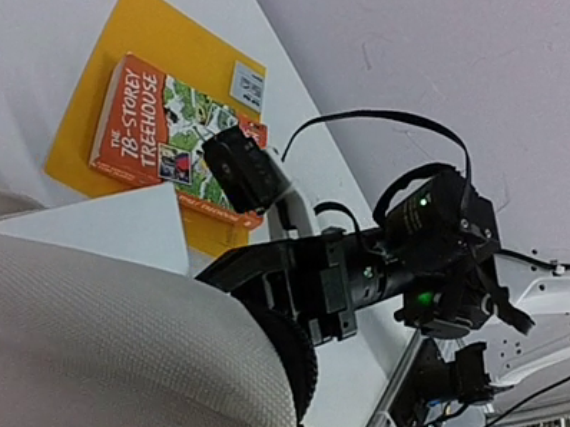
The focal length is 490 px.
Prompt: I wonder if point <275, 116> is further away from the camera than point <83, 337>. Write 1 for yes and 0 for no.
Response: 1

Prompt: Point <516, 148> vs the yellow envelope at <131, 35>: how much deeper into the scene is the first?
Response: 6.8 inches

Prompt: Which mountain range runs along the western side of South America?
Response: The Andes

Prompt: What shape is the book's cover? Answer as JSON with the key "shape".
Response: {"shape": "rectangle"}

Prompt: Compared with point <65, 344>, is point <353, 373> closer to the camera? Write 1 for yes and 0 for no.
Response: 0

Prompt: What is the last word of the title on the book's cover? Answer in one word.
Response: Treehouse

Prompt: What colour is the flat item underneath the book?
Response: The flat item under the book is yellow.

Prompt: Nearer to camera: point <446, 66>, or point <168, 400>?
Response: point <168, 400>

